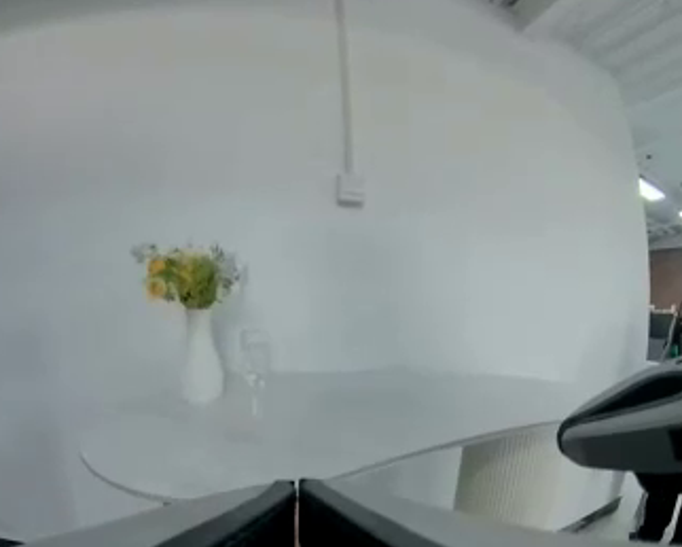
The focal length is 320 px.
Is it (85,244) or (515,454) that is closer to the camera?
(515,454)

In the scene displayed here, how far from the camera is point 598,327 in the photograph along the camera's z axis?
4.445ft

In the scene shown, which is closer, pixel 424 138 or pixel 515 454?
pixel 515 454

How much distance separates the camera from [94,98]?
82.7cm

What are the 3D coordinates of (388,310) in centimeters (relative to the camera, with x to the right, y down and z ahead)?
(15.6, 11.9, 103.7)

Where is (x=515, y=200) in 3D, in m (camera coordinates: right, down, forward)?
(0.714, -0.311, 1.256)

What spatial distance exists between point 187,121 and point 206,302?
0.659m

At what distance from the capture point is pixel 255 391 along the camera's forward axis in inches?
27.87

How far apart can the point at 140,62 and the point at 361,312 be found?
112.6cm

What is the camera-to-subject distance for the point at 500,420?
0.552m

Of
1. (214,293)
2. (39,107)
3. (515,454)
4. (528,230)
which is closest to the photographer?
(214,293)

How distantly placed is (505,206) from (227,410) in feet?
4.031

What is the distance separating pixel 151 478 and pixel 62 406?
29.53 inches

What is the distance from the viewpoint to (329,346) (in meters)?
0.967

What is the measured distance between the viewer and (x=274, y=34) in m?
1.032

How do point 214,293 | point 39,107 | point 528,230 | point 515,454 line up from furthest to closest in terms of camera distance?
1. point 528,230
2. point 39,107
3. point 515,454
4. point 214,293

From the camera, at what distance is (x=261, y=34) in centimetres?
101.8

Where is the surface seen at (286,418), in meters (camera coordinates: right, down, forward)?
(-0.097, 0.267, 0.542)

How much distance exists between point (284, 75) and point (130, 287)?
33.82 inches

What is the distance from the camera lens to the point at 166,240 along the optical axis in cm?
86.0

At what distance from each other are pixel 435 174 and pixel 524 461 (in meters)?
0.945

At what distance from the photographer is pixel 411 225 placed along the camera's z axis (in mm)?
1096
